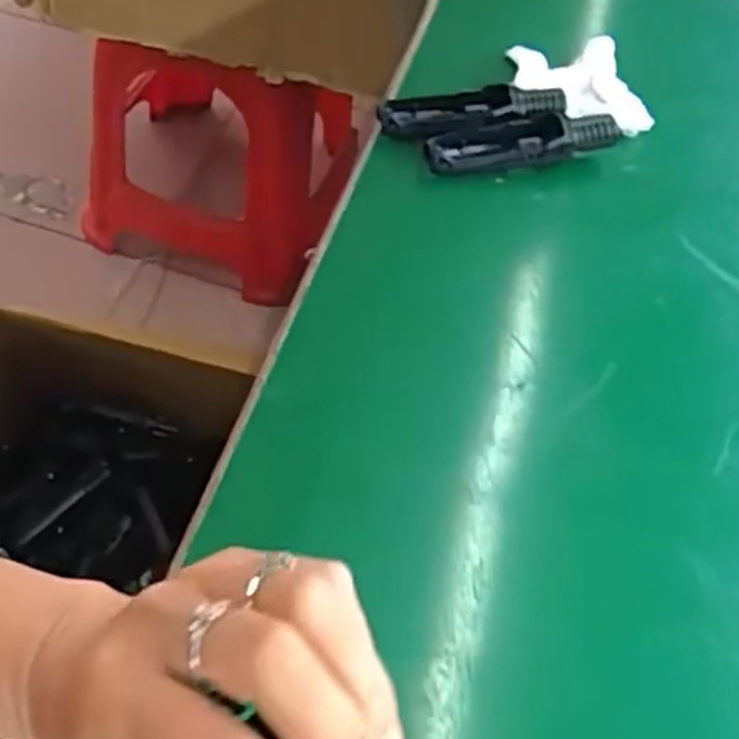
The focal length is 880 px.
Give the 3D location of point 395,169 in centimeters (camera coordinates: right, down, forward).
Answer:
(1.5, -12.8, 55.0)

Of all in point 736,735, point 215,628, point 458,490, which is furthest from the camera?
point 458,490

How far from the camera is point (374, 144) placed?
56.3cm

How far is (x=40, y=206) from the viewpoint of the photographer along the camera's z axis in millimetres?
1426

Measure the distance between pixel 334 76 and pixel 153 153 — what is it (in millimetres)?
770

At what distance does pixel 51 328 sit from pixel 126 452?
0.638 ft

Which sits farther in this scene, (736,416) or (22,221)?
(22,221)

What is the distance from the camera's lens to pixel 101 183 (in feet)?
4.437

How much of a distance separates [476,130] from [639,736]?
339mm

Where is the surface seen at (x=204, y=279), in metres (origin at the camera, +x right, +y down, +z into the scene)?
(-0.266, -0.147, 1.386)

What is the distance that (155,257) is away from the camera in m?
1.388

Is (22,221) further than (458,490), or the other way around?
(22,221)

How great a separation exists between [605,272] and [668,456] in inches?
4.16

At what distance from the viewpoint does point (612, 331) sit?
1.619ft

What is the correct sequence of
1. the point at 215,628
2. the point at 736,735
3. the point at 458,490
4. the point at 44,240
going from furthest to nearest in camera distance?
1. the point at 44,240
2. the point at 458,490
3. the point at 736,735
4. the point at 215,628

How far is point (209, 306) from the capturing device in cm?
140.1

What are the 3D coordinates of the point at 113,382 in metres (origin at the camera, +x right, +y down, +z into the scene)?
(-0.300, 0.013, 1.018)

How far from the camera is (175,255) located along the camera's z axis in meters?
1.382

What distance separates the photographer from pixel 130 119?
1.576 metres

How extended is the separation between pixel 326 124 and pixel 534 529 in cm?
118.7

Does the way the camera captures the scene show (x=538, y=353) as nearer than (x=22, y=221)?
Yes

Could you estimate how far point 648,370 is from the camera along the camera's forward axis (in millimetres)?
488

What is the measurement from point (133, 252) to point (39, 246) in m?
0.180
